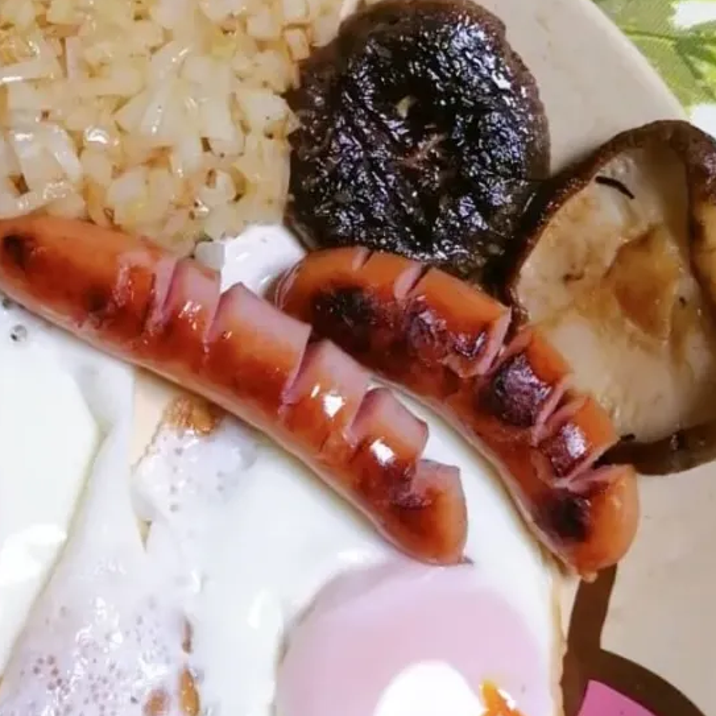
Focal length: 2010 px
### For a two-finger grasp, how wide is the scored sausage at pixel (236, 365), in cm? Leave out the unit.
1.9

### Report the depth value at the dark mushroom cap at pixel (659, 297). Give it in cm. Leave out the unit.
35.4

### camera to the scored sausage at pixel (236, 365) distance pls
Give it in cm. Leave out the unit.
33.7

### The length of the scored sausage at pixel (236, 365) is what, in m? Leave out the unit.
0.092

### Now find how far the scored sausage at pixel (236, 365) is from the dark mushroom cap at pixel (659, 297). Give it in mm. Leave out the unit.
77

